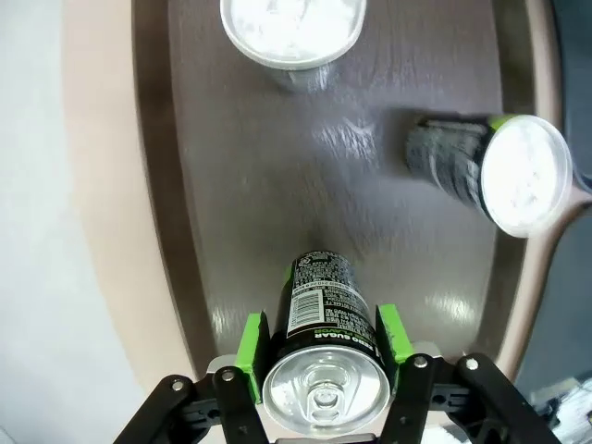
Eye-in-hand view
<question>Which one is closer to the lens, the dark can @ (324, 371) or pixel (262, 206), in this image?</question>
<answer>The dark can @ (324, 371).</answer>
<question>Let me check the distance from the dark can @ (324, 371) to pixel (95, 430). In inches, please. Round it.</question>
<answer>19 inches.</answer>
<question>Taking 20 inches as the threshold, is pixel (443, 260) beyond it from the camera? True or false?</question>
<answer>False.</answer>
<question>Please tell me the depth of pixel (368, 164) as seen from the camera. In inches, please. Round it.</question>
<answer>9 inches.</answer>
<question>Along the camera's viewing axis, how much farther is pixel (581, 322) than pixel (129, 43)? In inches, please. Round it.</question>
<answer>4 inches.</answer>
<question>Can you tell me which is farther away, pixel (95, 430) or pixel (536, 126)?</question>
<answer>Pixel (95, 430).</answer>
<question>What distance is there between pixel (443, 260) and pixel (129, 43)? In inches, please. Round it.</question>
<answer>12 inches.</answer>
